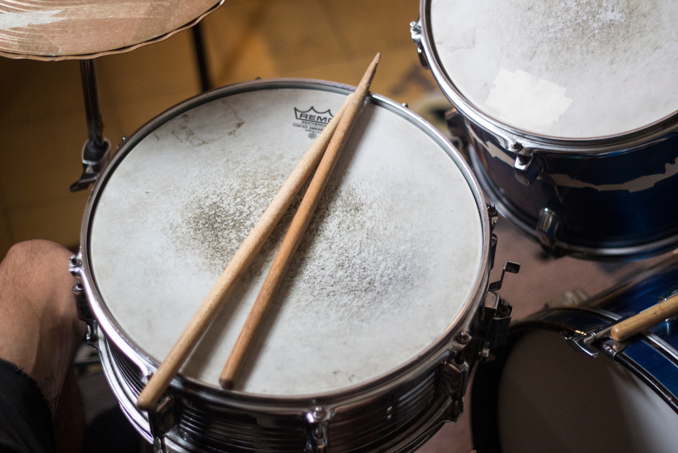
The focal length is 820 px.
(1) Tell me the width of the wooden drumstick at column 295, row 230 in the real world. (Unit: cm) Return JSON.
Solution: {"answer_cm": 1.3}
(2) how wide would u say the white drumhead at column 339, row 265 is
(Unit: cm) Return JSON.
Solution: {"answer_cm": 34.9}
